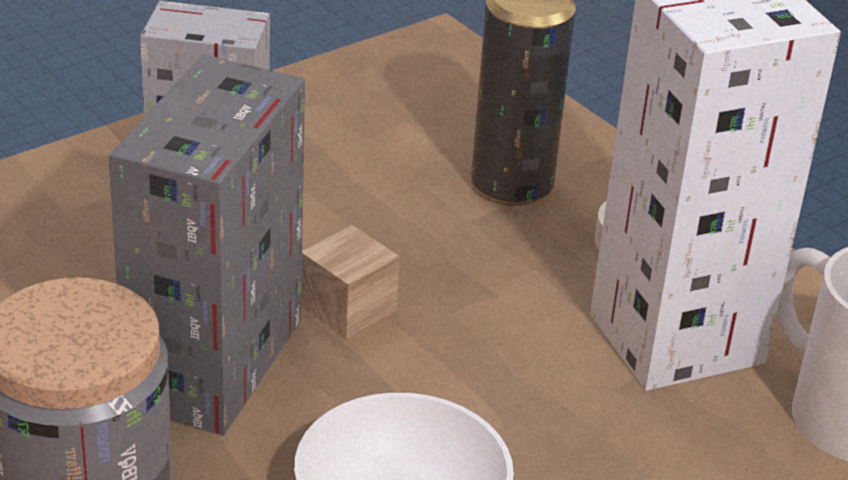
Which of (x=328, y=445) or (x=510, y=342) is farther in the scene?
(x=510, y=342)

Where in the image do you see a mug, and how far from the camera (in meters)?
[821,351], 0.891 meters

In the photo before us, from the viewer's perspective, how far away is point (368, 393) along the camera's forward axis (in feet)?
3.053

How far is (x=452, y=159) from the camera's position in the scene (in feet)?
3.666

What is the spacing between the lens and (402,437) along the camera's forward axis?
0.886m

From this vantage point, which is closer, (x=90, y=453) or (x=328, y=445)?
(x=90, y=453)

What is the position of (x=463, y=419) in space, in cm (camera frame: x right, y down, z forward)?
(2.0, 9.1, 87.8)

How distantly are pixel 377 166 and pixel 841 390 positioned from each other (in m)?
0.350

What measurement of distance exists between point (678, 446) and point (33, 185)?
43.1cm

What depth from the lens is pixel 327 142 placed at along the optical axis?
3.692 ft

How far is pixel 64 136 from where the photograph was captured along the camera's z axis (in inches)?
87.04

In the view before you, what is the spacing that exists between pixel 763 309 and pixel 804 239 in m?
1.212

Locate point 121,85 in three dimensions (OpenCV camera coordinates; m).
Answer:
(-0.406, -0.207, 2.317)

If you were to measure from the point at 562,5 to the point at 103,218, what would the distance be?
0.995ft

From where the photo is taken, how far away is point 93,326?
80.7cm

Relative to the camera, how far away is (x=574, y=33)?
8.199ft

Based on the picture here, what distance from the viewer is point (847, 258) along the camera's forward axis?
90.6 cm

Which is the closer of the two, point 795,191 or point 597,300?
point 795,191
